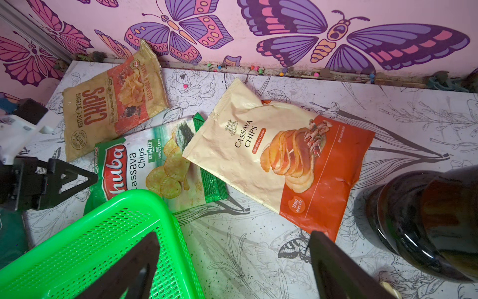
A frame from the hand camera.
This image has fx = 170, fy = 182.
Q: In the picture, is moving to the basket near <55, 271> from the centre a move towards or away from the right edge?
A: away from
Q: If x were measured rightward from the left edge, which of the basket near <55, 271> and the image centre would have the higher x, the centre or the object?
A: the centre
